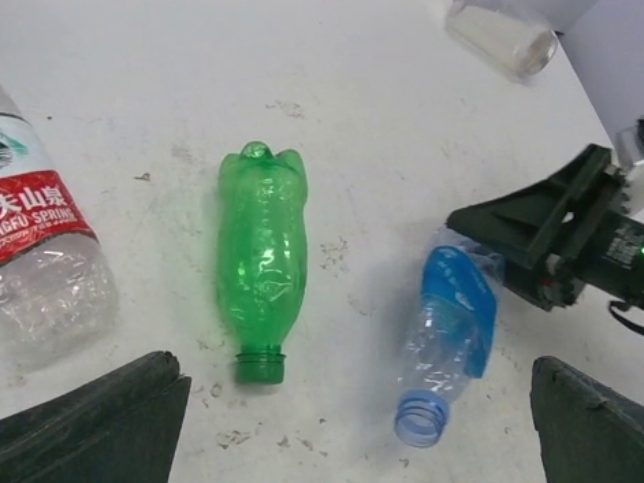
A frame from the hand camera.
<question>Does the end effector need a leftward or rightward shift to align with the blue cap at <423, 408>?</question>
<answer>right</answer>
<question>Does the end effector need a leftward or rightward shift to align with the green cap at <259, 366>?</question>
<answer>left</answer>
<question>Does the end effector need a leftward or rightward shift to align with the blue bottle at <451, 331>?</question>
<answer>right</answer>
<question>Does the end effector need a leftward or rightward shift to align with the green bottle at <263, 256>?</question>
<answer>left</answer>
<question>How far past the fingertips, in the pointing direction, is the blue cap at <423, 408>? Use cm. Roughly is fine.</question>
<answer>10</answer>
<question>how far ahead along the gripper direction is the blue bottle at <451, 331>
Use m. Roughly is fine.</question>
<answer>0.15</answer>
